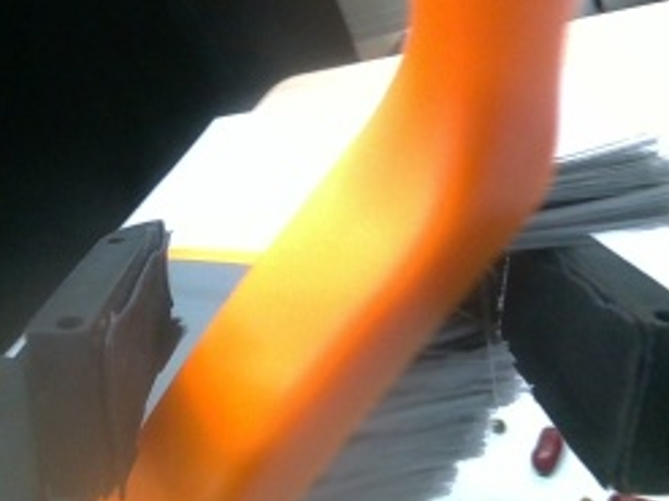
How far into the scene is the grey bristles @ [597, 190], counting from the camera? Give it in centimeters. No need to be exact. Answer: Roughly 9 cm
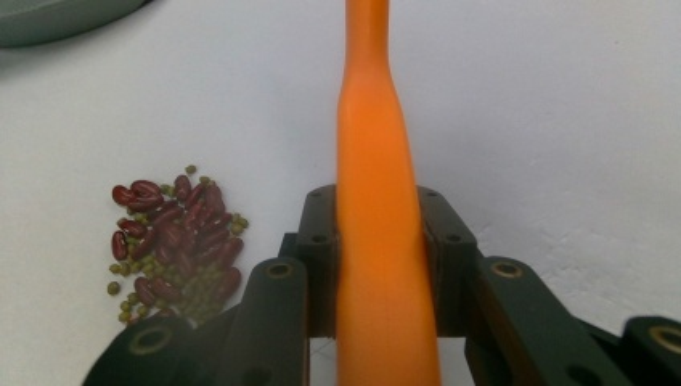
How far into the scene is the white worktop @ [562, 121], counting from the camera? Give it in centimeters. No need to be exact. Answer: Roughly 19 cm
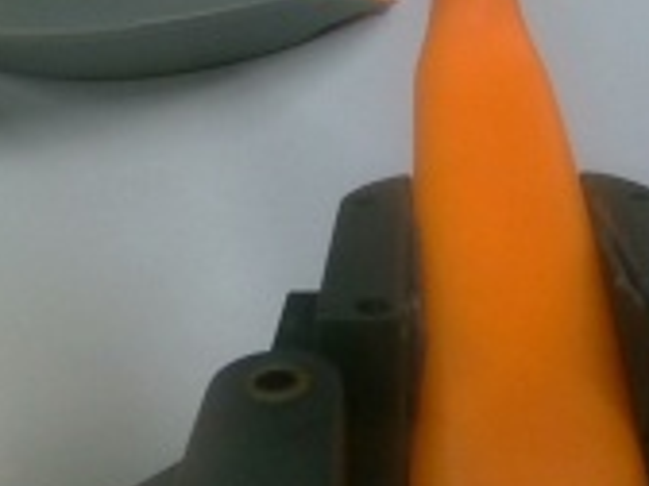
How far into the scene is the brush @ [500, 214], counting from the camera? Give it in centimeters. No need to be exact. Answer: Roughly 9 cm
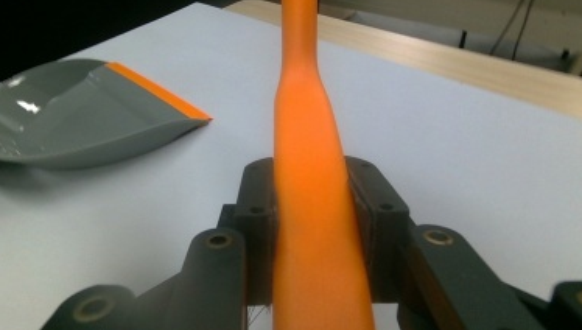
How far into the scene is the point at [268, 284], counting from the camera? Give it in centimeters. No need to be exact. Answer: Roughly 8 cm
